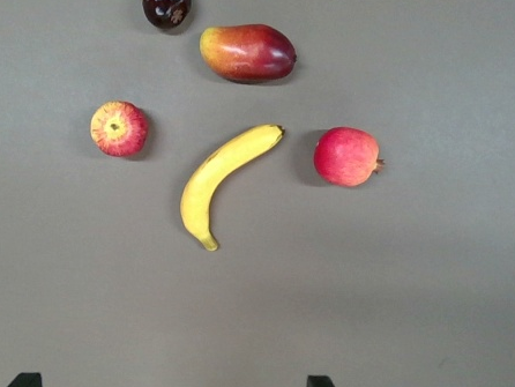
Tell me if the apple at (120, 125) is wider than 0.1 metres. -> no
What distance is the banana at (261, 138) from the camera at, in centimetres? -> 57.8 centimetres
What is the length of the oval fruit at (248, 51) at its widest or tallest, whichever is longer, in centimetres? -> 11.6 centimetres
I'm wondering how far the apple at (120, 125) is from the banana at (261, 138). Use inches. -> 7.1 inches
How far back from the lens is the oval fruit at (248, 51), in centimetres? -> 54.4 centimetres
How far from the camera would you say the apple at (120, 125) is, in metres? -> 0.555 metres
